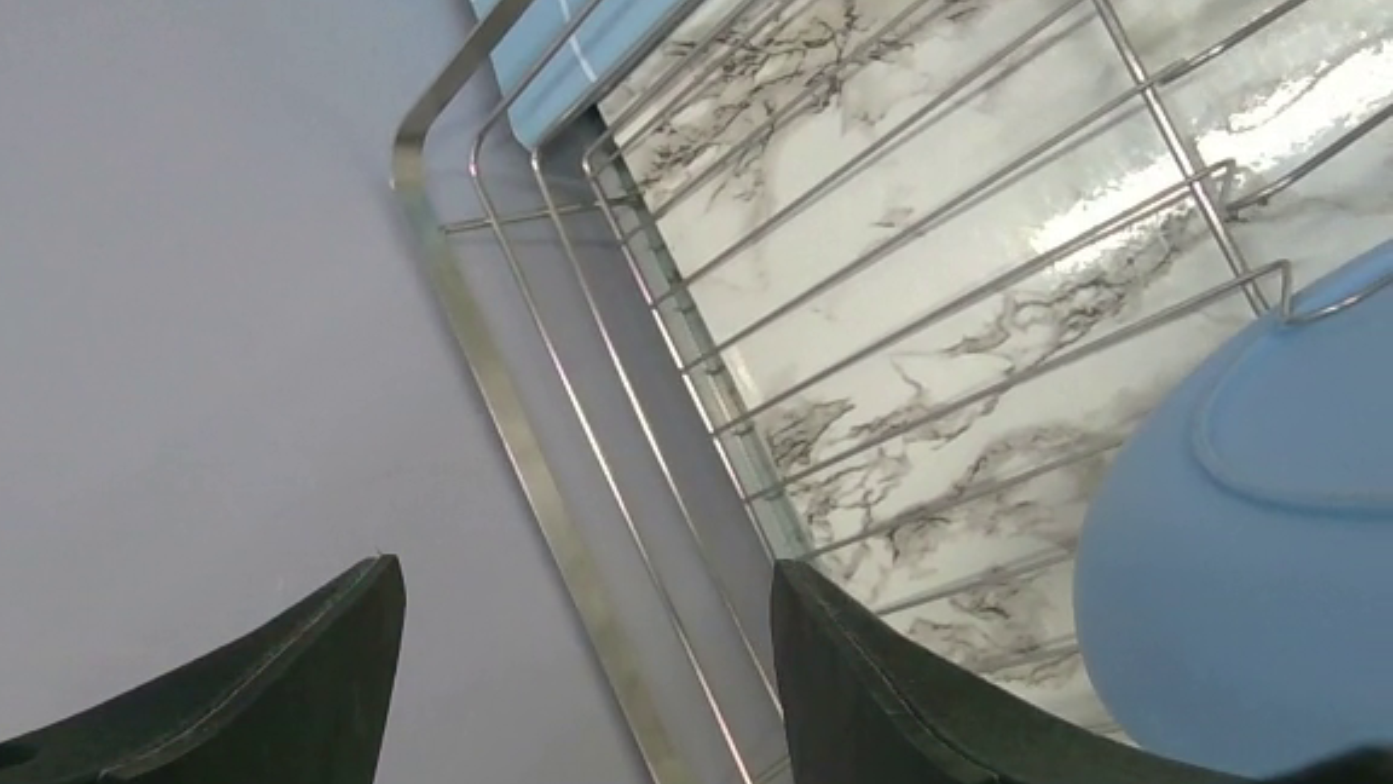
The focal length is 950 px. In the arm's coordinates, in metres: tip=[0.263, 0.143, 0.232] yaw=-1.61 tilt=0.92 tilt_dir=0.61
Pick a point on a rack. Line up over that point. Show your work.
Rack: pixel (671, 477)
Spot straight below the gripper: (1007, 425)
Gap right in the picture ≈ -0.123 m
Gap up in the picture ≈ -0.030 m
Picture right, in the arm's axes = (cos(yaw), sin(yaw)) = (cos(-1.61), sin(-1.61)) = (-0.039, -0.999)
Picture up, in the arm's axes = (-sin(yaw), cos(yaw)) = (0.999, -0.039)
Move = gap right × picture right + gap up × picture up = -0.123 × (-0.039, -0.999) + (-0.030) × (0.999, -0.039) = (-0.025, 0.124) m
Target = tip + move = (0.263, 0.143) + (-0.025, 0.124) = (0.238, 0.267) m
Length of the move = √((-0.025)² + 0.124²) = 0.126 m
Lined up to begin with (within 0.02 m)? 0.126 ≥ 0.02, so no
